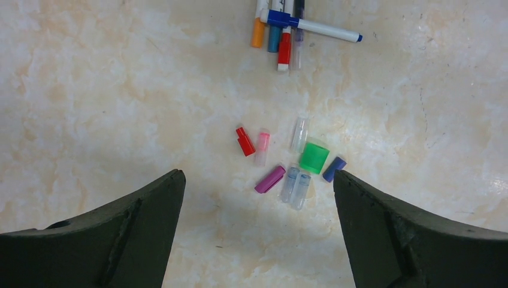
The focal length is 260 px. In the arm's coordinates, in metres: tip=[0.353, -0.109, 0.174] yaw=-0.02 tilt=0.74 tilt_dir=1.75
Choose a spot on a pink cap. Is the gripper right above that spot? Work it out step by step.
Pink cap: pixel (262, 147)
Spot straight below the gripper: (282, 141)
Gap right in the picture ≈ -0.024 m
Gap up in the picture ≈ -0.007 m
Picture right, in the arm's axes = (cos(yaw), sin(yaw)) = (cos(-0.02), sin(-0.02)) = (1.000, -0.020)
Picture up, in the arm's axes = (-sin(yaw), cos(yaw)) = (0.020, 1.000)
Move = gap right · picture right + gap up · picture up = -0.024 · (1.000, -0.020) + (-0.007) · (0.020, 1.000) = (-0.024, -0.007) m
Target = tip + move = (0.353, -0.109) + (-0.024, -0.007) = (0.329, -0.116) m
Length of the move = √((-0.024)² + (-0.007)²) = 0.025 m
Lined up (within 0.02 m)? 0.025 ≥ 0.02, so no
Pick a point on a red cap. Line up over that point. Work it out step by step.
Red cap: pixel (244, 141)
Spot straight below the gripper: (282, 141)
Gap right in the picture ≈ -0.043 m
Gap up in the picture ≈ 0.000 m
Picture right, in the arm's axes = (cos(yaw), sin(yaw)) = (cos(-0.02), sin(-0.02)) = (1.000, -0.020)
Picture up, in the arm's axes = (-sin(yaw), cos(yaw)) = (0.020, 1.000)
Move = gap right · picture right + gap up · picture up = -0.043 · (1.000, -0.020) + 0.000 · (0.020, 1.000) = (-0.043, 0.001) m
Target = tip + move = (0.353, -0.109) + (-0.043, 0.001) = (0.310, -0.108) m
Length of the move = √((-0.043)² + 0.001²) = 0.043 m
Lined up to begin with (within 0.02 m)? 0.043 ≥ 0.02, so no
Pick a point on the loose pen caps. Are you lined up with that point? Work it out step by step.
Loose pen caps: pixel (271, 180)
Spot straight below the gripper: (282, 141)
Gap right in the picture ≈ -0.012 m
Gap up in the picture ≈ -0.046 m
Picture right, in the arm's axes = (cos(yaw), sin(yaw)) = (cos(-0.02), sin(-0.02)) = (1.000, -0.020)
Picture up, in the arm's axes = (-sin(yaw), cos(yaw)) = (0.020, 1.000)
Move = gap right · picture right + gap up · picture up = -0.012 · (1.000, -0.020) + (-0.046) · (0.020, 1.000) = (-0.013, -0.046) m
Target = tip + move = (0.353, -0.109) + (-0.013, -0.046) = (0.340, -0.155) m
Length of the move = √((-0.013)² + (-0.046)²) = 0.048 m
Lined up (within 0.02 m)? 0.048 ≥ 0.02, so no
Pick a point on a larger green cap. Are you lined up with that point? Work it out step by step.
Larger green cap: pixel (314, 158)
Spot straight below the gripper: (282, 141)
Gap right in the picture ≈ 0.037 m
Gap up in the picture ≈ -0.017 m
Picture right, in the arm's axes = (cos(yaw), sin(yaw)) = (cos(-0.02), sin(-0.02)) = (1.000, -0.020)
Picture up, in the arm's axes = (-sin(yaw), cos(yaw)) = (0.020, 1.000)
Move = gap right · picture right + gap up · picture up = 0.037 · (1.000, -0.020) + (-0.017) · (0.020, 1.000) = (0.037, -0.018) m
Target = tip + move = (0.353, -0.109) + (0.037, -0.018) = (0.390, -0.127) m
Length of the move = √(0.037² + (-0.018)²) = 0.041 m
Lined up (within 0.02 m)? 0.041 ≥ 0.02, so no
